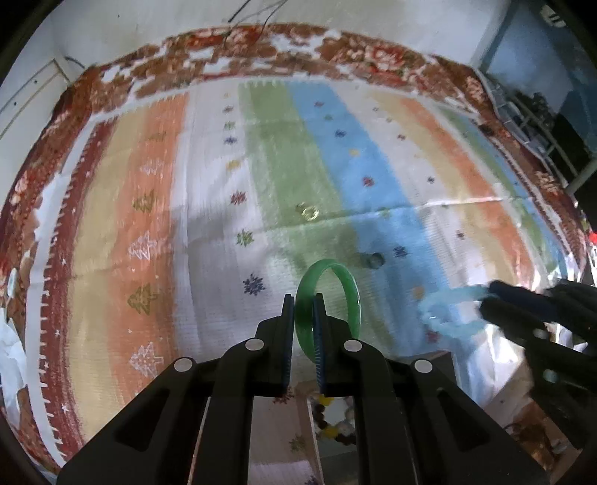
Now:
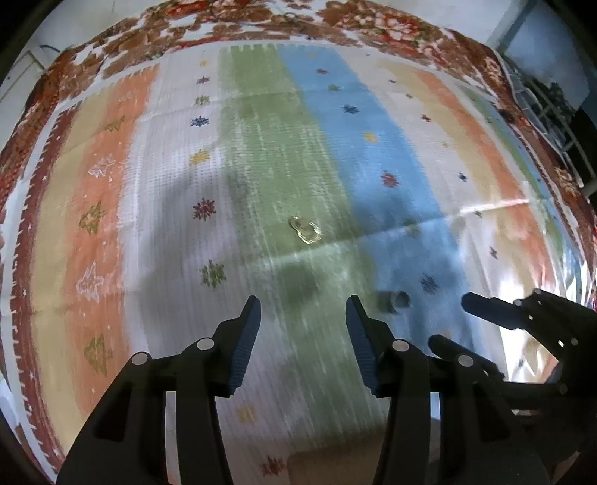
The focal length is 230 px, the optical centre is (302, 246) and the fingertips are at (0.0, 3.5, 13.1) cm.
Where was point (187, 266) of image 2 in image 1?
[226, 233]
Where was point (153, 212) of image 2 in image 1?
[199, 198]
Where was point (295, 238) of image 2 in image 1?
[301, 216]
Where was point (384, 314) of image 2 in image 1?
[366, 269]
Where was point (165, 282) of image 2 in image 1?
[209, 243]
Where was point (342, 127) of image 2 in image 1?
[333, 146]
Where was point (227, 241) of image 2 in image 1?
[254, 217]
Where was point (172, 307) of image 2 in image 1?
[213, 260]
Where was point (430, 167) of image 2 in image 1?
[401, 173]
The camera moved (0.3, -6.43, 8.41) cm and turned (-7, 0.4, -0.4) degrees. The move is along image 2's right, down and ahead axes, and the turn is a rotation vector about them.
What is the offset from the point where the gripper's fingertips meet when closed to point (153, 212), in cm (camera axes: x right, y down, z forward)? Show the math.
In image 1: (199, 198)
Lens distortion: significant, but it mostly cancels in the depth
With the camera's turn undone = (199, 198) rotated by (7, -0.4, 0.4) degrees = (194, 167)
Disparity in y = 167 − 212 = -45 px
Pixels from centre = 167 − 246 = -79 px
Depth = (focal length × move down − pixels from centre × move ahead) / disparity = (230 × (-6.43) − (-79) × 8.41) / (-45) = (-1478.9 − (-664.39)) / (-45) = -814.51 / (-45) = 18.1 cm
Right of the camera ≈ -14.0 cm
Down from the camera ≈ -3.2 cm
Offset = (right, down, depth) − fingertips = (-14.0, -3.2, 18.1) − (0.0, 3.5, 13.1) = (-14.0, -6.7, 5.0) cm
Would closing now pinch that exact spot? no
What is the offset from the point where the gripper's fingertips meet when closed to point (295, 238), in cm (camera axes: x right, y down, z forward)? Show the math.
In image 1: (301, 216)
Lens distortion: small
With the camera's turn undone = (301, 216) rotated by (7, -0.4, 0.4) degrees = (300, 187)
Disparity in y = 187 − 238 = -51 px
Pixels from centre = 187 − 246 = -59 px
Depth = (focal length × move down − pixels from centre × move ahead) / disparity = (230 × (-6.43) − (-59) × 8.41) / (-51) = (-1478.9 − (-496.19)) / (-51) = -982.71 / (-51) = 19.3 cm
Right of the camera = (x − centre x) × depth / focal length = (295 − 302) × 19.3 / 230 = -0.6 cm
Down from the camera = (y − centre y) × depth / focal length = (238 − 246) × 19.3 / 230 = -0.7 cm
Offset = (right, down, depth) − fingertips = (-0.6, -0.7, 19.3) − (0.0, 3.5, 13.1) = (-0.6, -4.2, 6.2) cm
Would closing now pinch that exact spot? no
